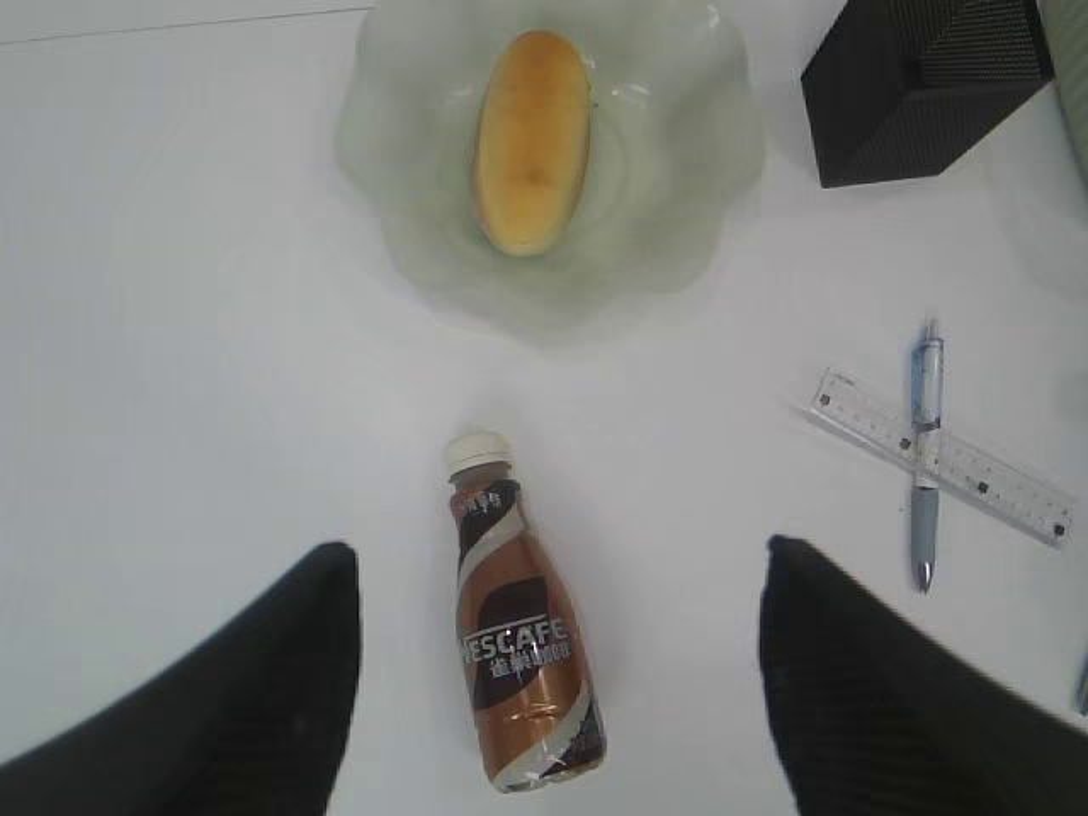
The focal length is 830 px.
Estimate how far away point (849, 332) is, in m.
0.47
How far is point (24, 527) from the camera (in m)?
0.43
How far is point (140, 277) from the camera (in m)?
0.46
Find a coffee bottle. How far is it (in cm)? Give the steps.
Location: (522, 640)
Endpoints: (476, 433), (551, 782)
Span in pixels = √((551 − 476)² + (782 − 433)²) = 357 px
True span ≈ 16.3 cm
Distance from the camera = focal length × true span / span in pixels = 830 × 16.3 / 357 = 37.9 cm
